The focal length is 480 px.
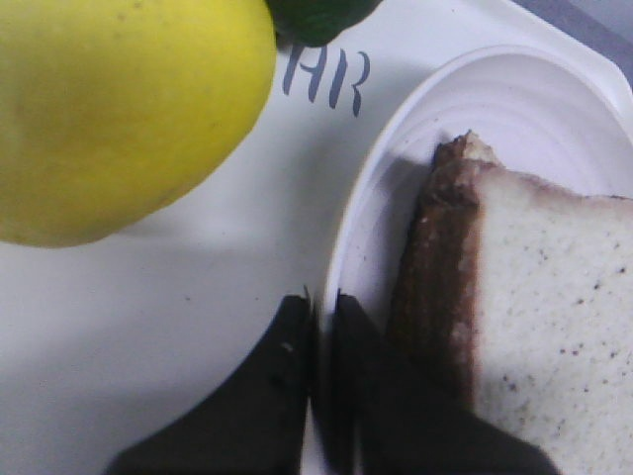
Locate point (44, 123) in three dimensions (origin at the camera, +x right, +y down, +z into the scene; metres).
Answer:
(-0.051, -0.017, 0.091)

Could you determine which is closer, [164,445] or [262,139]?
[164,445]

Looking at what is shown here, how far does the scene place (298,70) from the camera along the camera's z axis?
194mm

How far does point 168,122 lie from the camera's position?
0.100m

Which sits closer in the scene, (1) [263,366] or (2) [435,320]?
(1) [263,366]

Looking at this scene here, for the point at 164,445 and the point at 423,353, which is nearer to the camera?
the point at 164,445

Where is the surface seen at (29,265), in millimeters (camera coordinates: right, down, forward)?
(-76, 13, 128)

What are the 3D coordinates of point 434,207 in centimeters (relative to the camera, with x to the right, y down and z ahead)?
(3.5, -0.2, 14.5)

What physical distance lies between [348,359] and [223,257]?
0.079 metres

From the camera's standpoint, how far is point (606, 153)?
20.3 centimetres

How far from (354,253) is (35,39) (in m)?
0.101

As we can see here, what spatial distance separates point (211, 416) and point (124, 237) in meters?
0.087

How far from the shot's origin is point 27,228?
0.102 m

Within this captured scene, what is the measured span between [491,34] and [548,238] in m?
0.187

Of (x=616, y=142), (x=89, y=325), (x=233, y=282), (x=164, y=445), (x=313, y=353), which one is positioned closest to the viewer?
(x=164, y=445)

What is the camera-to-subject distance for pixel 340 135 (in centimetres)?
20.1

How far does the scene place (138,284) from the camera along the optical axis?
144 millimetres

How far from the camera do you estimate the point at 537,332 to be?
12.7 centimetres

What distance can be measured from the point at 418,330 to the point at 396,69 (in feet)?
0.447

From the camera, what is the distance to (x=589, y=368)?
13.1 centimetres

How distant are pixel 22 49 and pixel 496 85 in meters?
0.145

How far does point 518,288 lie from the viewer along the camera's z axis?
127 mm

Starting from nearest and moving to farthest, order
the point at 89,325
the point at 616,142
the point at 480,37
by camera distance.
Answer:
the point at 89,325 → the point at 616,142 → the point at 480,37
